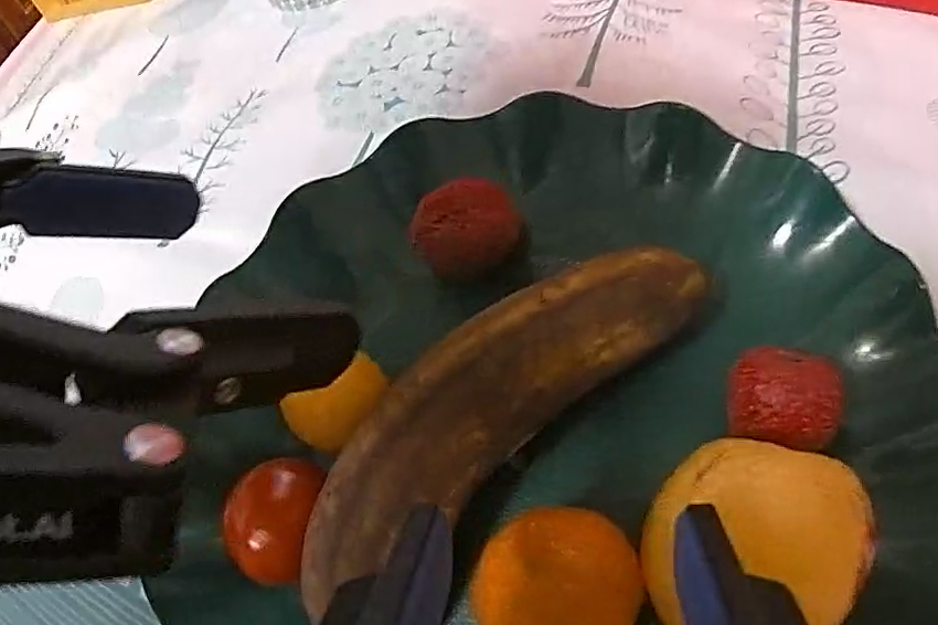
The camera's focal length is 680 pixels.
Operator: How long is the partly hidden banana, measured along its longest visible side? Roughly is fine. Write numbers in words.
Robot: twelve centimetres
Operator: Give the depth of the orange near [555, 580] relative to the camera. Roughly is fine. Write numbers in words.
Robot: fourteen centimetres
Operator: Estimate depth: the partly hidden banana. Roughly is fine. Write numbers in words.
Robot: seventeen centimetres
Operator: Let's figure out how wide the partly hidden banana is. Roughly is fine. Write numbers in words.
Robot: three centimetres
